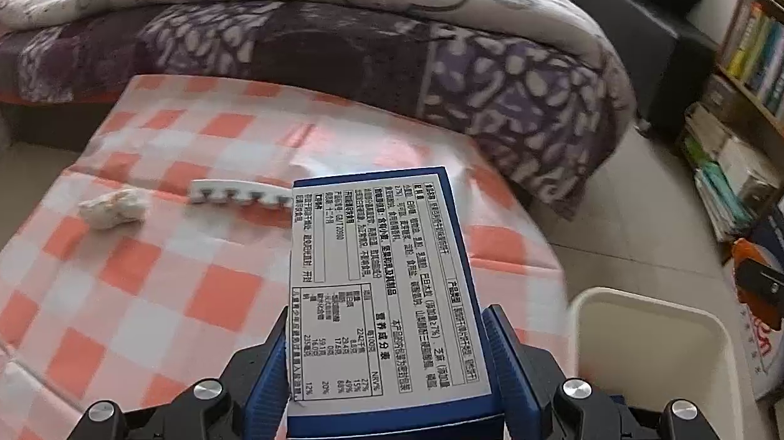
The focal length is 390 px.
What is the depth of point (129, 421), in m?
0.063
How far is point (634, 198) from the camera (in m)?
0.860
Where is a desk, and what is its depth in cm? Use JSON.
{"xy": [108, 307], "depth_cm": 27.5}
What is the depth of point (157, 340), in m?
0.264
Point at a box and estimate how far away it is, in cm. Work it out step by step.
Position in the image: (385, 300)
Edges: (284, 340), (482, 320)
Size in pixels = √((482 − 284)² + (340 − 320)²) = 199 px
Real size ≈ 5.7 cm
Depth = focal length × real size ÷ size in pixels = 390 × 5.7 ÷ 199 = 11.2 cm
